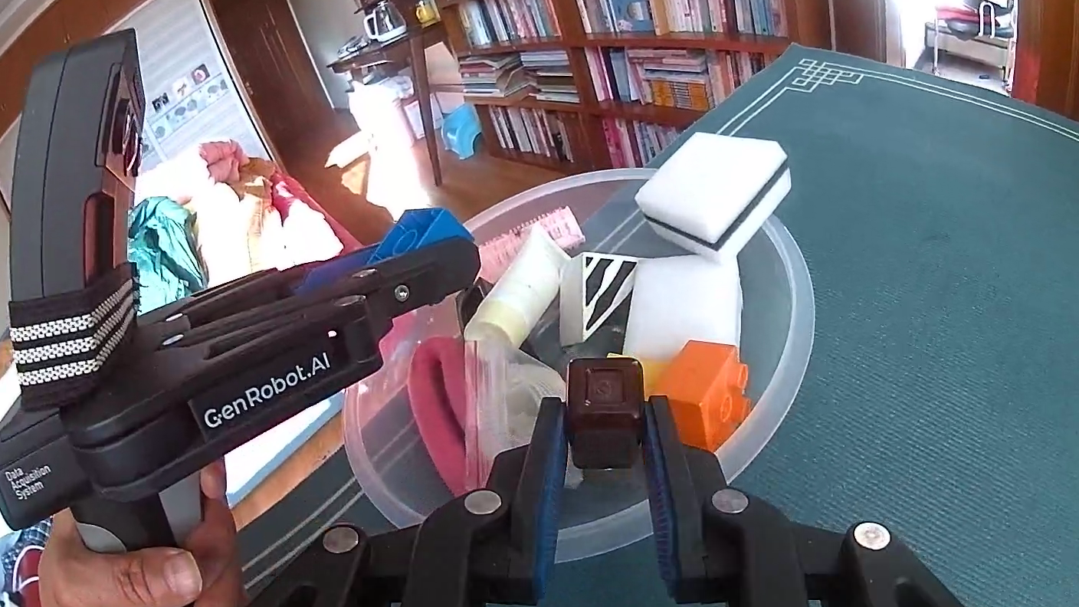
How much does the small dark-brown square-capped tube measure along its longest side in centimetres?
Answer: 3 cm
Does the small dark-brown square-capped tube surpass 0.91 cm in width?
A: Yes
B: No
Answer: A
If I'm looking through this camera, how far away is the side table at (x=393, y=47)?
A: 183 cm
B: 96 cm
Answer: A
